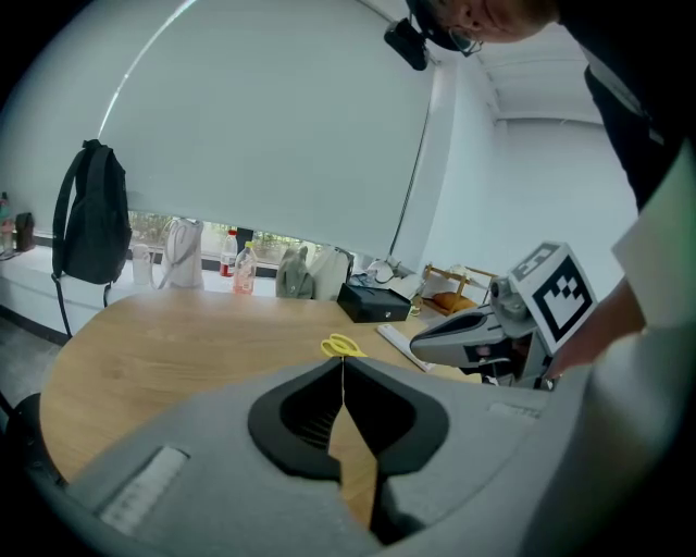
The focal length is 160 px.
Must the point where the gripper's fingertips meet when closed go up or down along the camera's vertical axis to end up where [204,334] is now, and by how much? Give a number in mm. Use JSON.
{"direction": "down", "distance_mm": 64}

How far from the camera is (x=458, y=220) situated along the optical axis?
1070 mm

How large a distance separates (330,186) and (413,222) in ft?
1.965

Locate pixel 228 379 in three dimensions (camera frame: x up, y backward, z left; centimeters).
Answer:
(-16.0, -19.6, 17.9)

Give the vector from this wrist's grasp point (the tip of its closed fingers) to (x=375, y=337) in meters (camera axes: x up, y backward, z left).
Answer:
(-0.126, -0.339, -0.077)

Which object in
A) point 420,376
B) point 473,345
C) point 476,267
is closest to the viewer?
point 420,376

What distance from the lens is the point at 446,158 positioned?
833 mm

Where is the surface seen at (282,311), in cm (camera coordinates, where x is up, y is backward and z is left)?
(-10.4, -44.5, 18.1)

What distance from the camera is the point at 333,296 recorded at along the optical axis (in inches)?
26.10

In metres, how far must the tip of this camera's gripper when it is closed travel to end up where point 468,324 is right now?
0.158

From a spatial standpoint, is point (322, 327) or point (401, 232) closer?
point (322, 327)

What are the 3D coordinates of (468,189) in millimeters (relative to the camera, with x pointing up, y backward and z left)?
(681, -1045, -974)

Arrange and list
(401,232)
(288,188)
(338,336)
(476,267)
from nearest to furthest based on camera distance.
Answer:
(338,336) → (288,188) → (401,232) → (476,267)

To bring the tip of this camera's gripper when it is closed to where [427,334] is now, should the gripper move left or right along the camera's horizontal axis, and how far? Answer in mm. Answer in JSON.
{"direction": "right", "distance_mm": 87}

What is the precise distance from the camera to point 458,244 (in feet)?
3.828

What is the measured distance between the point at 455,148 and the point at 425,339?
132.9cm

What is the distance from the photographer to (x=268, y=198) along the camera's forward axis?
2.149ft

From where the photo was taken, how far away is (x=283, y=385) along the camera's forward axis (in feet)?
0.203

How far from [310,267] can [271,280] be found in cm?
25.6

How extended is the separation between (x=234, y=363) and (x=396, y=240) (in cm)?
113.9

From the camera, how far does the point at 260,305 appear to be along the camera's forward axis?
43.8cm

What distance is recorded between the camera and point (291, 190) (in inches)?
27.49

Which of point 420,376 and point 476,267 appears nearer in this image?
point 420,376

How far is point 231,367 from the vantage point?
0.713 feet

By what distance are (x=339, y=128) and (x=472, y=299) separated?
1724 mm

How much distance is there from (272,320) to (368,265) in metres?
0.809
